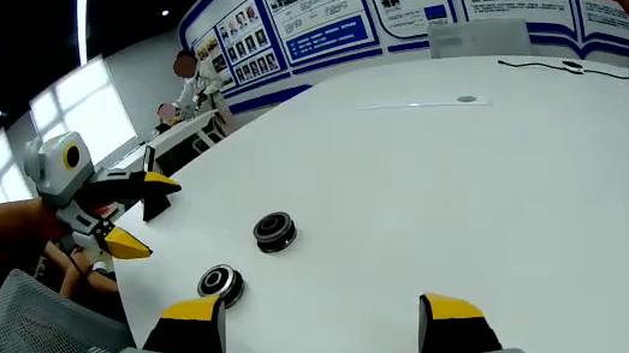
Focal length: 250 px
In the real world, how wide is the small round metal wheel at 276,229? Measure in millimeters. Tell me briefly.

The small round metal wheel at 276,229 is roughly 39 millimeters across.

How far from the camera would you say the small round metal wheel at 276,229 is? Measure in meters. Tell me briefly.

In camera coordinates, the small round metal wheel at 276,229 has a depth of 0.241 meters.

